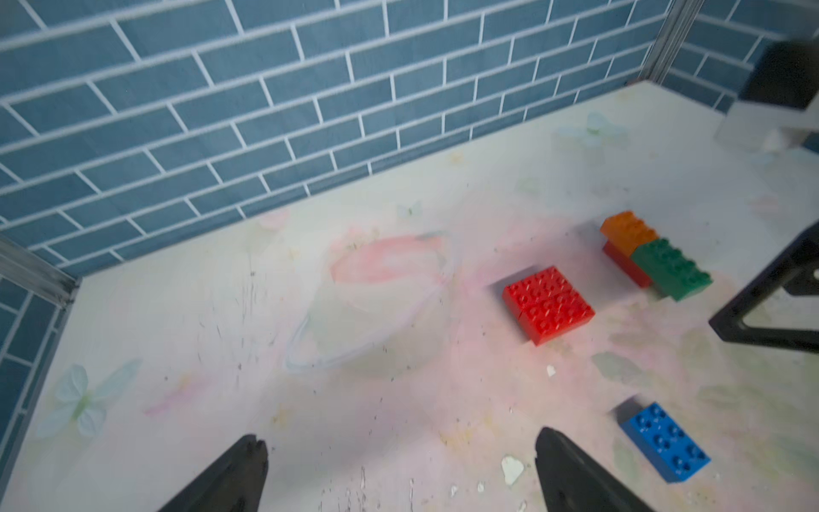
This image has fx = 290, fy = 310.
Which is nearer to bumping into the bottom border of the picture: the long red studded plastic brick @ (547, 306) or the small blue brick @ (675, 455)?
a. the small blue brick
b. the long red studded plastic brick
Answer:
a
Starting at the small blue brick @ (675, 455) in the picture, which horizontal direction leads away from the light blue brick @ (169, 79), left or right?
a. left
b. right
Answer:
b
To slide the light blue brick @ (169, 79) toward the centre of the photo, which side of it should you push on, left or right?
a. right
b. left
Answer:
b
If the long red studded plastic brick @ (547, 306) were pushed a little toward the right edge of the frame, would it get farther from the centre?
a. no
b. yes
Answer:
b
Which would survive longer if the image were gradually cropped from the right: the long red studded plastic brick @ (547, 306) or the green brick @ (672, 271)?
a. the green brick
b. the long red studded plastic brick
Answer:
b
